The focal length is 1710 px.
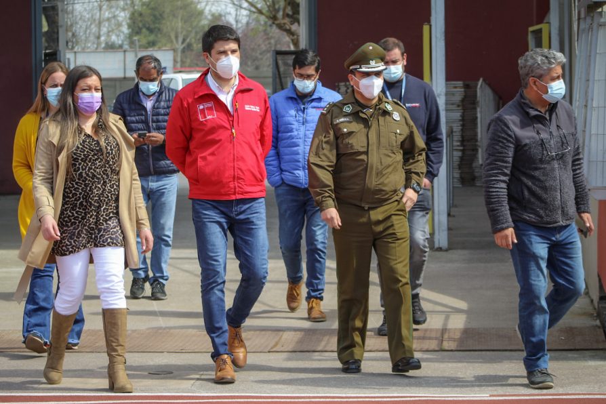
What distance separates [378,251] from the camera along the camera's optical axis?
403 inches

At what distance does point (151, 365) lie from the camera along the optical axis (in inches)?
426

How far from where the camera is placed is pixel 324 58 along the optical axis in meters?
28.7

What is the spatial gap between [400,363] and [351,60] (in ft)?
6.01

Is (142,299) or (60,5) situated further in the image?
(60,5)

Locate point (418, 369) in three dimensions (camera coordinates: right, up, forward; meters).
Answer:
(0.69, -1.00, 10.15)

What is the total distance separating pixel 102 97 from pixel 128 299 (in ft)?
15.5

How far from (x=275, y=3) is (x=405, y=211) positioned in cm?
5169

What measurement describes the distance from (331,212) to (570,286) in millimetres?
1429

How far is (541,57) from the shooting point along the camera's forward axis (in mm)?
9396

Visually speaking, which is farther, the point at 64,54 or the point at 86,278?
the point at 64,54

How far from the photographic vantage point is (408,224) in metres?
11.5

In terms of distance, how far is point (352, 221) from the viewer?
10147 mm

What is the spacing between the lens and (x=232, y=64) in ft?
32.8

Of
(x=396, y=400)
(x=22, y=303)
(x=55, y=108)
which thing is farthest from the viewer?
(x=22, y=303)

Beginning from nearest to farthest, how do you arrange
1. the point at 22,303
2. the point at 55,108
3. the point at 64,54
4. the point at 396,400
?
the point at 396,400
the point at 55,108
the point at 22,303
the point at 64,54

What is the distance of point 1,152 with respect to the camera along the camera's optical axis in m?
28.4

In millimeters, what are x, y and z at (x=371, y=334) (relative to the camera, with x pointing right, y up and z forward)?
(476, -926, 11921)

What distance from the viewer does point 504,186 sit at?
9.37 meters

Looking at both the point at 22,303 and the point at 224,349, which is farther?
the point at 22,303

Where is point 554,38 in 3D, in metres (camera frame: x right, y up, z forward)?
(2.59, 1.69, 17.57)

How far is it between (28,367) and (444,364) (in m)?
2.61

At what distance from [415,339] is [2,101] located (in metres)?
17.9
